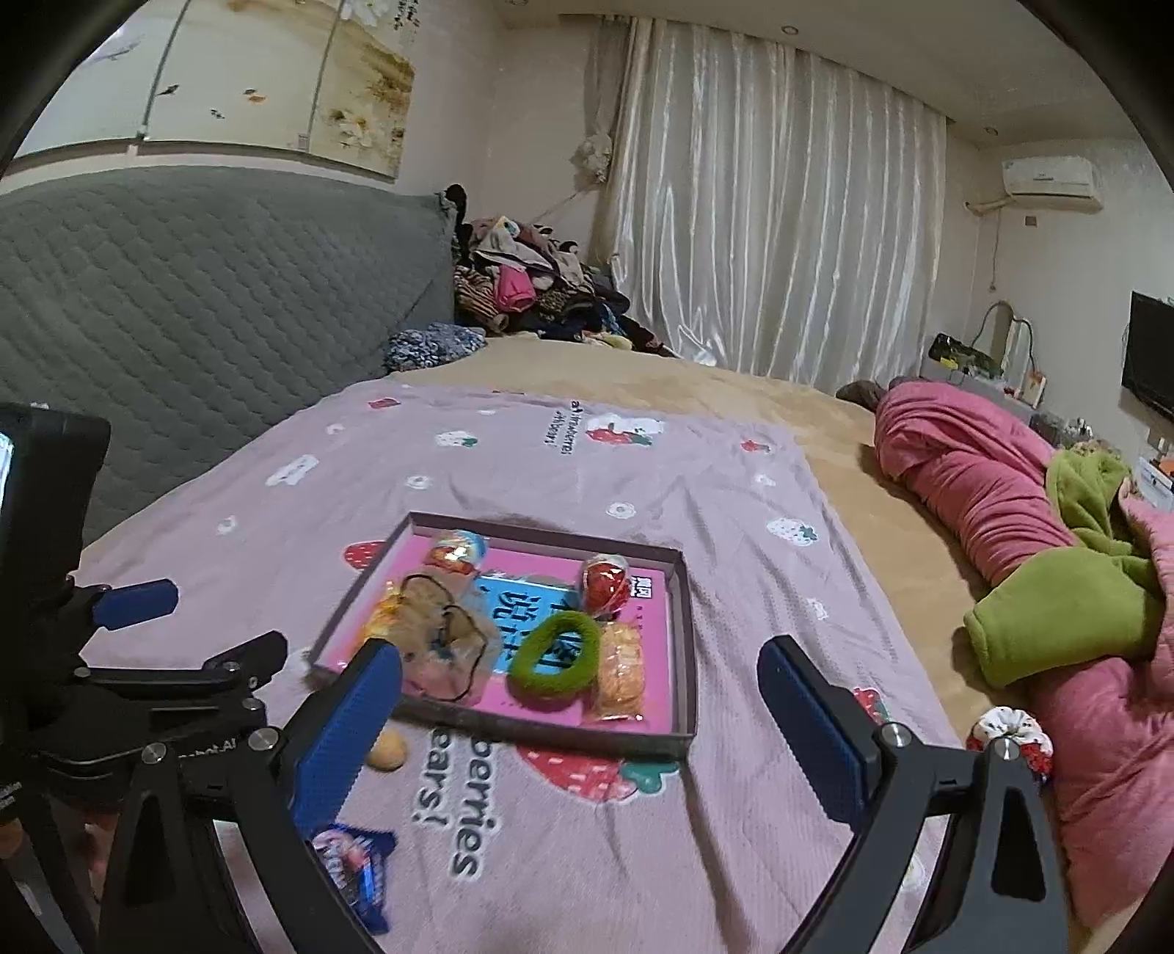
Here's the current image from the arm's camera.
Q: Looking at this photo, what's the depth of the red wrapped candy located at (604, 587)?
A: About 395mm.
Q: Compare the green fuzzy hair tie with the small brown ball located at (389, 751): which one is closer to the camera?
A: The small brown ball.
